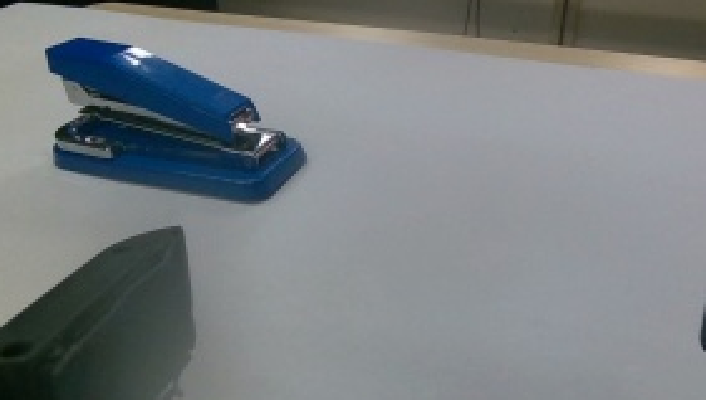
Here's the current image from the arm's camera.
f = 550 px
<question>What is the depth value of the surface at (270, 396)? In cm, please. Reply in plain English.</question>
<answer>From the lens, the surface at (270, 396) is about 16.9 centimeters away.</answer>
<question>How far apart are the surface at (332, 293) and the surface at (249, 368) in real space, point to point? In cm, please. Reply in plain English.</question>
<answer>The vector from the surface at (332, 293) to the surface at (249, 368) has a length of 4.2 centimeters.</answer>
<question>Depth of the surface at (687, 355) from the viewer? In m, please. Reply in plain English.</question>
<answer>The surface at (687, 355) sits 0.166 meters from the camera.</answer>
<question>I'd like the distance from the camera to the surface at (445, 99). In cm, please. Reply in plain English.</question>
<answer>Seen from the camera, the surface at (445, 99) lies at a depth of 34.0 centimeters.</answer>
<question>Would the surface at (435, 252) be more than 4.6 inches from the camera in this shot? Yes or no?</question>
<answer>Yes</answer>
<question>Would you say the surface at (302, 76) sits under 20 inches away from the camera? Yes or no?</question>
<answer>Yes</answer>
